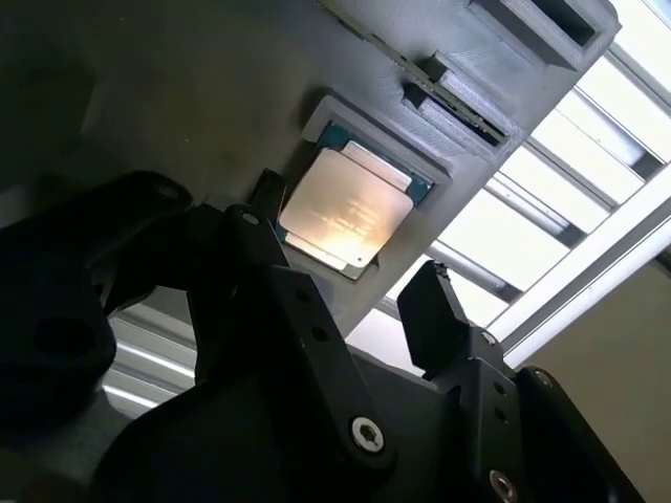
Say the depth of point column 307, row 264. Use mm. A rough figure will do. Reply in plain English.
The z-distance from the camera to point column 307, row 264 is 176 millimetres.
What's the depth of point column 471, row 189 in this frame? Use mm. A rough figure will do. Reply in plain English.
Looking through the camera, point column 471, row 189 is about 168 millimetres away.
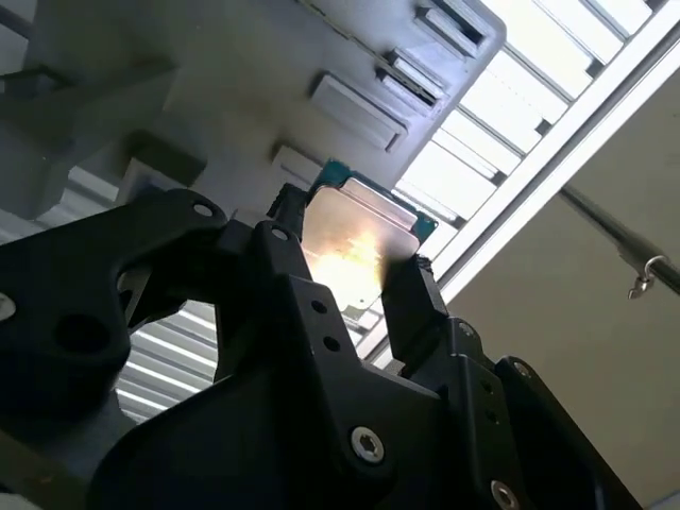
Say the depth of point column 312, row 22. Use mm. A rough figure will do. Reply in plain English.
The z-distance from the camera to point column 312, row 22 is 224 millimetres.
What's the depth of point column 510, row 461 in this frame? Use mm. A rough figure will do. Reply in plain English.
Looking through the camera, point column 510, row 461 is about 75 millimetres away.
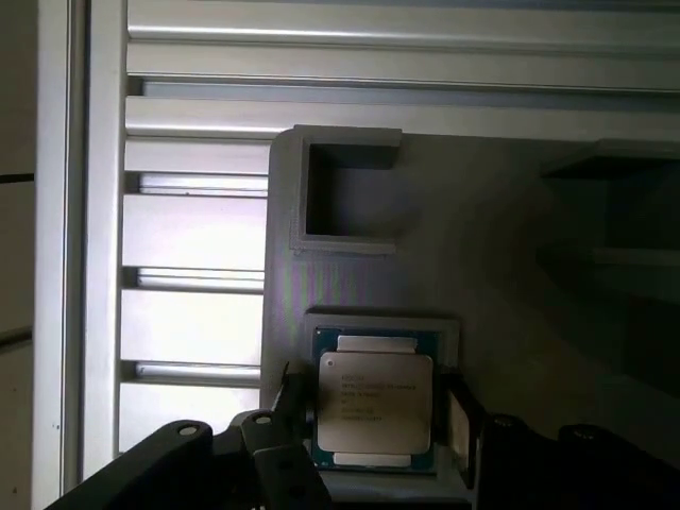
Say the depth of point column 595, row 288. Use mm. A rough figure will do. Reply in plain English.
The z-distance from the camera to point column 595, row 288 is 165 millimetres.
What's the depth of point column 544, row 367 in this frame? Use mm. A rough figure will do. Reply in plain English.
Looking through the camera, point column 544, row 367 is about 167 millimetres away.
